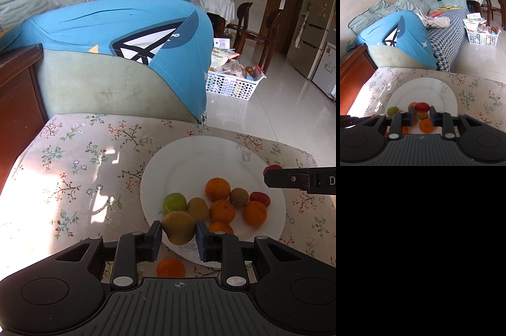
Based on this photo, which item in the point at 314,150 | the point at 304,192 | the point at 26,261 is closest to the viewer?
the point at 26,261

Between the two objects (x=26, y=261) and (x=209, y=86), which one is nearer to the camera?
(x=26, y=261)

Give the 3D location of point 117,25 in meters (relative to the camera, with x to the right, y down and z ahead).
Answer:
(-0.079, -0.215, 0.224)

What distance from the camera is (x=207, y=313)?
0.042 meters

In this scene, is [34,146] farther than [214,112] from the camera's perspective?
No

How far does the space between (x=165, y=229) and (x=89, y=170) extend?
0.175m

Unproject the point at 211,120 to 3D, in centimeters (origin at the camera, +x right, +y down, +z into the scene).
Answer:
(23.6, -26.1, 100.9)

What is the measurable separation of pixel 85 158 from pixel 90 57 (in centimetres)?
16.8

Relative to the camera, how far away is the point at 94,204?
235 mm

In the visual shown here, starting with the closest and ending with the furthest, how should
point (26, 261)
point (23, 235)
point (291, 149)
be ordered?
1. point (26, 261)
2. point (23, 235)
3. point (291, 149)

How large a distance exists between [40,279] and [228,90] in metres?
1.286

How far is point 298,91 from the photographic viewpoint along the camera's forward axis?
5.211 ft

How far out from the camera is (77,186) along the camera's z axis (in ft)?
0.816

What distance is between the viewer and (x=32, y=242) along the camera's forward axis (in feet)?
0.623

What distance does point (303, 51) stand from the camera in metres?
2.041

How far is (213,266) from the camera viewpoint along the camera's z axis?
0.183m

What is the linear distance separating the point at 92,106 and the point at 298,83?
8.004ft

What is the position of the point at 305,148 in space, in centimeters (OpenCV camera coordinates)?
(80.2, -12.6, 92.6)

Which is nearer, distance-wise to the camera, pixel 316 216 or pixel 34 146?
pixel 316 216

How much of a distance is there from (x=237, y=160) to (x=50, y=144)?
0.318m

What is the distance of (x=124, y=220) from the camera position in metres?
0.225

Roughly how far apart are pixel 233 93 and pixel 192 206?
1.139m

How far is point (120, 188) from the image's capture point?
25.2 cm
